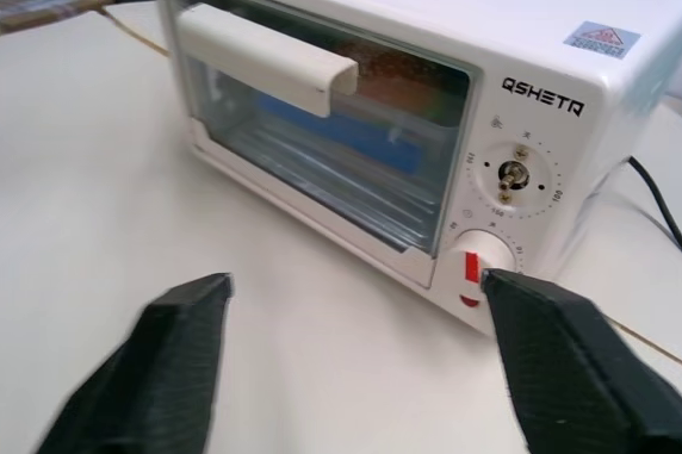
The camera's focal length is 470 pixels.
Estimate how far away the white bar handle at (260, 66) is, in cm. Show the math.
True size ≈ 3.1 cm
Edge pixels: (253, 87), (274, 33)
Apparent size = sqrt((274 - 253)^2 + (87 - 33)^2) = 58 px
Distance = focal length * true size / apparent size = 470 * 3.1 / 58 = 25.1 cm
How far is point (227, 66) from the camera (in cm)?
27.3
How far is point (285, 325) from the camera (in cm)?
32.0
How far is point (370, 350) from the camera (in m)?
0.305
